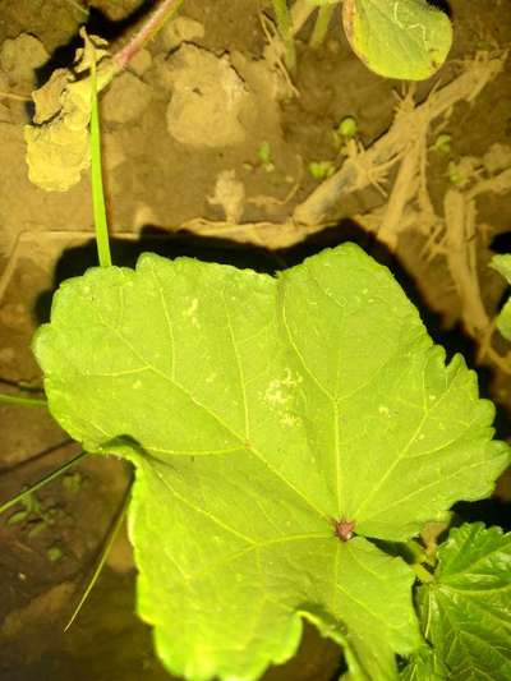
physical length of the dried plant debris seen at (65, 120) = 5.2 centimeters
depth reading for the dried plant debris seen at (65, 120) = 32.1 centimeters
